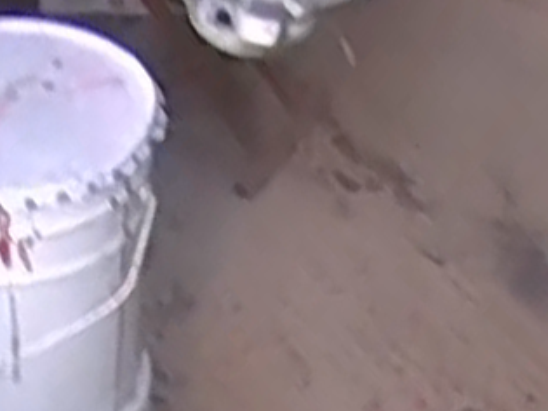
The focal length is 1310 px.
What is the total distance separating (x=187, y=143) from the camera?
7.608 ft

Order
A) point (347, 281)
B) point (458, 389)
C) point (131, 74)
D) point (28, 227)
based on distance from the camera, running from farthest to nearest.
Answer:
point (347, 281)
point (458, 389)
point (131, 74)
point (28, 227)

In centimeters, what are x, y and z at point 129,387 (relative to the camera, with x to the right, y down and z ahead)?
(-15.9, 20.0, 144.0)

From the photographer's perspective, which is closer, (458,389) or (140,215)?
(140,215)

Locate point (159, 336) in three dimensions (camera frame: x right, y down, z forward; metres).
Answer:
(-0.182, 0.208, 2.077)

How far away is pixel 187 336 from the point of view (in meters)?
2.04

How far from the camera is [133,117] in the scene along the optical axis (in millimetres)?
1241

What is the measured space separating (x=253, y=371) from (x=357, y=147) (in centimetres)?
68.5

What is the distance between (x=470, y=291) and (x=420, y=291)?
8.4 centimetres

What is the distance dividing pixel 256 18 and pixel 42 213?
0.37 m

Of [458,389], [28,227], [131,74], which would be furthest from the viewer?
[458,389]

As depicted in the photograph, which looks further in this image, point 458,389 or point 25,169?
point 458,389

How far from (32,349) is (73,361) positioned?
0.07 meters

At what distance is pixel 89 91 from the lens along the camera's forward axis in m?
1.27

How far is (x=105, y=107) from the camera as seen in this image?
1.25 meters

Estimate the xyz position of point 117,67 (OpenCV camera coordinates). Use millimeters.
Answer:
(-155, -137, 1295)

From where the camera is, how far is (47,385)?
1.32 metres

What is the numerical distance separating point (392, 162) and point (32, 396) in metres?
1.28

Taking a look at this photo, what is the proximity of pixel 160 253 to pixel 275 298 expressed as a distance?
8.11 inches

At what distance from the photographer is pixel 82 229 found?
1194mm

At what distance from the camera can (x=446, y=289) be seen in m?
2.17

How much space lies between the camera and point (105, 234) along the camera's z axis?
122.2cm

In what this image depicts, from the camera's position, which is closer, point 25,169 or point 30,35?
point 25,169
